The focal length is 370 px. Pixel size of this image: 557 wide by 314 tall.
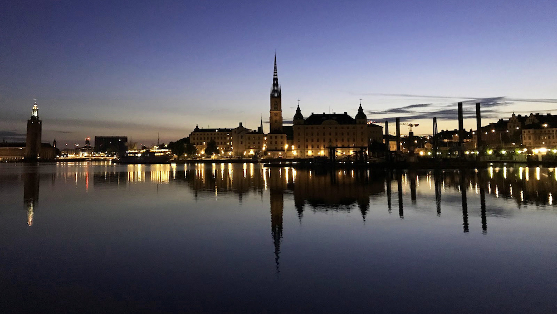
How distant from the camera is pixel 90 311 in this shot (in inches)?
250

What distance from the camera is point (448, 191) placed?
2544cm

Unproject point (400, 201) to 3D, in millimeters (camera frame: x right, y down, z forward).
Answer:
(6773, 2449, 20750)

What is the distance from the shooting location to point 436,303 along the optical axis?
6566 mm

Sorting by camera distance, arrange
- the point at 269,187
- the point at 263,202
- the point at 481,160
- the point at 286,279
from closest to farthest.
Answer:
the point at 286,279 < the point at 263,202 < the point at 269,187 < the point at 481,160

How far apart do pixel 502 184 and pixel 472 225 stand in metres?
19.7

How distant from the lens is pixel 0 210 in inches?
728

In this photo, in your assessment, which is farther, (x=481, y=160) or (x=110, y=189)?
(x=481, y=160)

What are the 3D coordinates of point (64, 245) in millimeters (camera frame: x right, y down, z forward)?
(-6440, 2663, 11211)

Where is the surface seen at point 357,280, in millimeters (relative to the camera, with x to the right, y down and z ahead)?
(1624, 2548, 7684)

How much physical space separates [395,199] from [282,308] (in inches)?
653

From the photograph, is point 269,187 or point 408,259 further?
point 269,187

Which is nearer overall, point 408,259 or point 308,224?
point 408,259

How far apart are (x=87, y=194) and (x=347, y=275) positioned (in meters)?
24.2

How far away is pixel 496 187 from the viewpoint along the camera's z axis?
27.5 metres

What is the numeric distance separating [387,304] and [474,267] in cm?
322

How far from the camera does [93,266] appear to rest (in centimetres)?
899

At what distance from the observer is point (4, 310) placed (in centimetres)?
637

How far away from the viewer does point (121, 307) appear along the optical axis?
6.52 m

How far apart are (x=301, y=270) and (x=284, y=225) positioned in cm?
548

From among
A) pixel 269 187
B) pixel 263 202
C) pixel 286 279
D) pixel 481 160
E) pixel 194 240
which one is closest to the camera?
pixel 286 279

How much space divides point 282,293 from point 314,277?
1.08 meters

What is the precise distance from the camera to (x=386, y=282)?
7578mm
